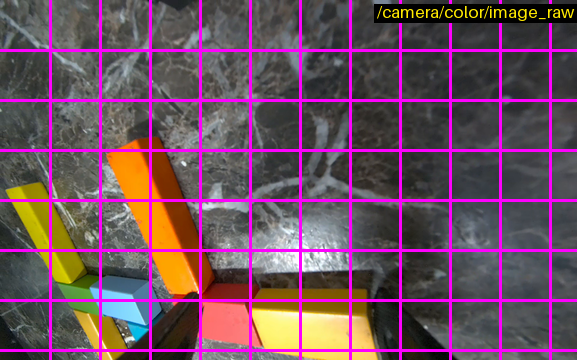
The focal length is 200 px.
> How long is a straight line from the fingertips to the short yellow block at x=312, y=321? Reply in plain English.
Looks like 1.6 centimetres.
